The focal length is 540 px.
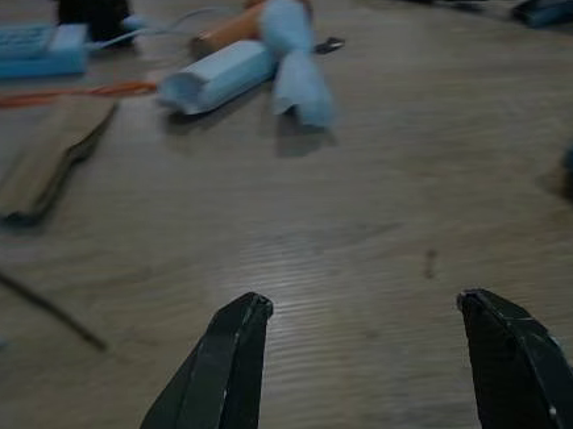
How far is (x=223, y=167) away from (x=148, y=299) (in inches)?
4.22

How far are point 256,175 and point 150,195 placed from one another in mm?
59

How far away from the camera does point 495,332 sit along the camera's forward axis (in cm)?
9.1

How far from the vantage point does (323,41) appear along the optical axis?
482mm

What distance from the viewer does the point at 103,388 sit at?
0.20m

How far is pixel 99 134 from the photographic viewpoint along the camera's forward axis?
35.2 centimetres

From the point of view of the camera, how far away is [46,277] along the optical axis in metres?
0.25

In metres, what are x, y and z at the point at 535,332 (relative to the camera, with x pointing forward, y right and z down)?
(0.084, 0.041, 0.019)

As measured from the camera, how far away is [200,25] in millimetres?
511

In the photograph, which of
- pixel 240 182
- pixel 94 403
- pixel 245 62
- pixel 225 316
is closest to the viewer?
pixel 225 316

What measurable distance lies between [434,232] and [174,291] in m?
0.13

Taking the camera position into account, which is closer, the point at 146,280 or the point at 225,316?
the point at 225,316

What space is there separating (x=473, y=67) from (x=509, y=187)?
17.6 cm

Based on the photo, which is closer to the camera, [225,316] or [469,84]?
[225,316]

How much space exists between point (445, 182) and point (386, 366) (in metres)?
0.14

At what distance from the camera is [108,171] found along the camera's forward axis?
1.054 ft

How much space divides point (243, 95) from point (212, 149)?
74 millimetres

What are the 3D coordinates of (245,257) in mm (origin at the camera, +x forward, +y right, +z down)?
(259, -19, 20)

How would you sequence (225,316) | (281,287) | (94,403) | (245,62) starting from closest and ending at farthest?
(225,316)
(94,403)
(281,287)
(245,62)

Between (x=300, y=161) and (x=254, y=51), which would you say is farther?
(x=254, y=51)

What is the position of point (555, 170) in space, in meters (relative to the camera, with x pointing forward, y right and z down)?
(0.313, 0.162, -0.027)

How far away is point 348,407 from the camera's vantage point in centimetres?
19.3

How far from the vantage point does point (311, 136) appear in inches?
13.76
